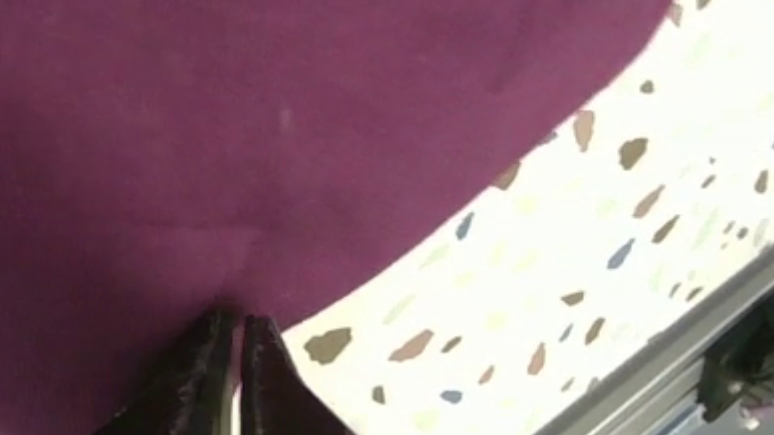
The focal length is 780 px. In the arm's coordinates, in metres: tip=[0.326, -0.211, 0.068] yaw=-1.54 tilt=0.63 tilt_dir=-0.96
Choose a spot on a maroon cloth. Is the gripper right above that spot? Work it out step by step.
Maroon cloth: at (81, 23)
Where the gripper would land: (238, 321)
Error right in the image ≈ -0.022 m
Error up in the image ≈ 0.061 m
Image right, in the arm's axes = (cos(yaw), sin(yaw)) = (cos(-1.54), sin(-1.54)) = (0.031, -1.000)
Image up, in the arm's axes = (-sin(yaw), cos(yaw)) = (1.000, 0.031)
Move = error right · image right + error up · image up = -0.022 · (0.031, -1.000) + 0.061 · (1.000, 0.031) = (0.060, 0.024) m
New position = tip + move = (0.326, -0.211) + (0.060, 0.024) = (0.386, -0.187) m
Length of the move = √(0.060² + 0.024²) = 0.065 m
Lined up (within 0.02 m)? 0.065 ≥ 0.02, so no
